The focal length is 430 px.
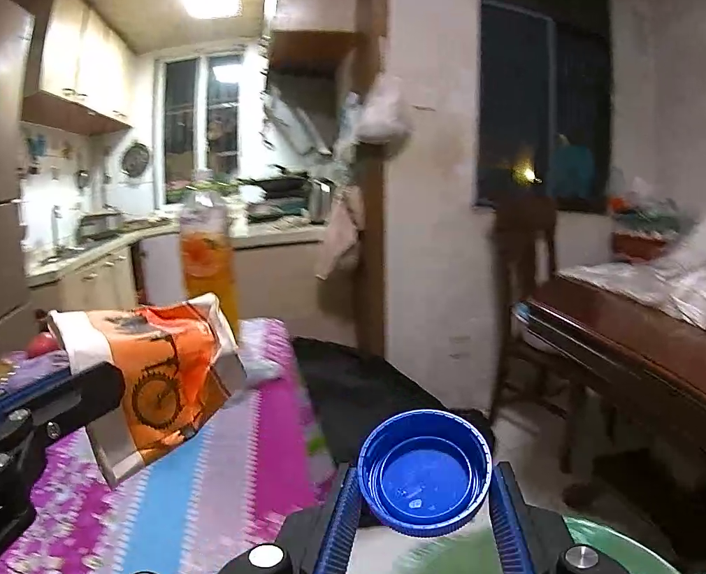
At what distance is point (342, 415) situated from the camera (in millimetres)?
1403

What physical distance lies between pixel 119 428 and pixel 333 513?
105 mm

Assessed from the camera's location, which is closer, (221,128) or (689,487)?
(689,487)

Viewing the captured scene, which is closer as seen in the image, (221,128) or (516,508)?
(516,508)

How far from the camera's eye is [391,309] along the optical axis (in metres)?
1.634

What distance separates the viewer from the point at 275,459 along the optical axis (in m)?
0.414

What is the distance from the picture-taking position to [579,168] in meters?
1.807

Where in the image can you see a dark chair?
[523, 279]

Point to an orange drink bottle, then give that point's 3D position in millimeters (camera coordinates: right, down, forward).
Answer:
[205, 259], at (-234, -50, 655)

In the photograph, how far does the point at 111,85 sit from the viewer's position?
2.485 m

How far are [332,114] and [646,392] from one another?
219.6cm

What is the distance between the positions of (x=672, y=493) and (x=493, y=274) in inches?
43.06

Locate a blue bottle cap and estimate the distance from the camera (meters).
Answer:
(423, 472), 0.120 meters

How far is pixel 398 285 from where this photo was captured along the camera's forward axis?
63.83 inches

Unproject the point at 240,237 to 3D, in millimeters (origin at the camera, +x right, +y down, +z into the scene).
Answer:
(-468, -215, 1745)

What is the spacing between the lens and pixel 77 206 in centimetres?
279.5

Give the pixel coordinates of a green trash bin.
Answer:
(621,553)

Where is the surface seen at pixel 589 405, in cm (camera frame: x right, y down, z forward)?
(109.7, 53.0, 172.4)

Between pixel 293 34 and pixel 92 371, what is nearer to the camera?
pixel 92 371

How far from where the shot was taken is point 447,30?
1.425m

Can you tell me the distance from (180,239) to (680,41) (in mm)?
2248

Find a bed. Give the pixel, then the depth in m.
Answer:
[181, 517], 0.329 m
